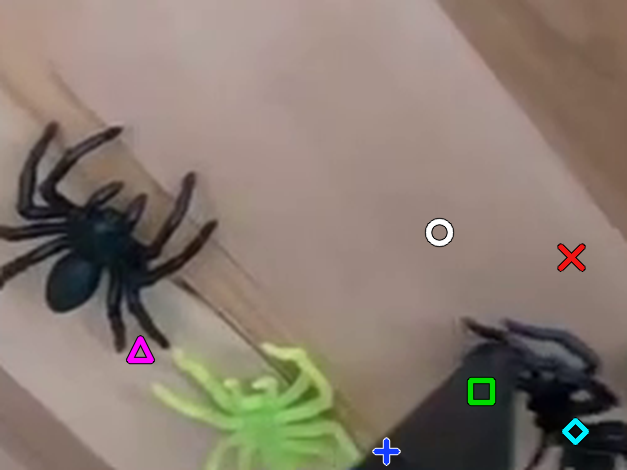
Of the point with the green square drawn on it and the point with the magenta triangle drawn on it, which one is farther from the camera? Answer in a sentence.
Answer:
Out of the point with the magenta triangle drawn on it and the point with the green square drawn on it, the one further from the camera is the point with the magenta triangle drawn on it.
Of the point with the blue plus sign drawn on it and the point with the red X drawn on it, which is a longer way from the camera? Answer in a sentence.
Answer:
Of the pair the point with the blue plus sign drawn on it and the point with the red X drawn on it, the one farther out is the point with the red X drawn on it.
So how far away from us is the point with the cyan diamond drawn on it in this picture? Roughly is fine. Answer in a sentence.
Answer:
The point with the cyan diamond drawn on it is at a depth of 0.11 m.
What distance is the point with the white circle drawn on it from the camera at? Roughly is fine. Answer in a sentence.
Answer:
From the lens, the point with the white circle drawn on it is about 0.10 m away.
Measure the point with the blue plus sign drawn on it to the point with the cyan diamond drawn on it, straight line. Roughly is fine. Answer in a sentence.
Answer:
Between the point with the blue plus sign drawn on it and the point with the cyan diamond drawn on it, the distance is 0.05 m.
